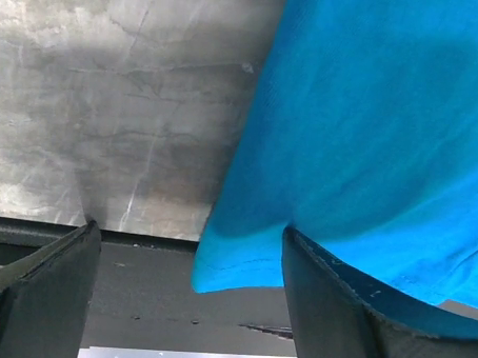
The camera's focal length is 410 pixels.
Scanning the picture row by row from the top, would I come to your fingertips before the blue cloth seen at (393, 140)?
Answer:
no
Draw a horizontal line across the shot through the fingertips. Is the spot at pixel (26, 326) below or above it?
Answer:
below
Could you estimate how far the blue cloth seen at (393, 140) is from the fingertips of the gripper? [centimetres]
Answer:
7.5 cm
